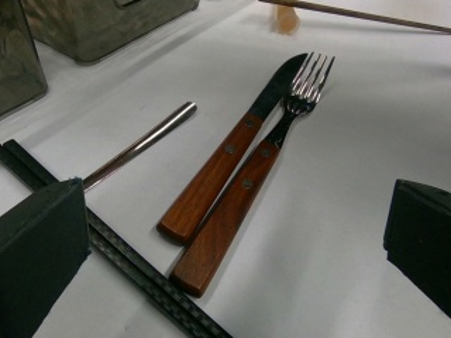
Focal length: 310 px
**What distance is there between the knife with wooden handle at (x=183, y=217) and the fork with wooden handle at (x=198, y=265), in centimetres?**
2.4

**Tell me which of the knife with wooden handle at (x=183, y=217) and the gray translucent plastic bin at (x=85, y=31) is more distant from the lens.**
gray translucent plastic bin

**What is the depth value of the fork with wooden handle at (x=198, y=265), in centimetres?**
12.9

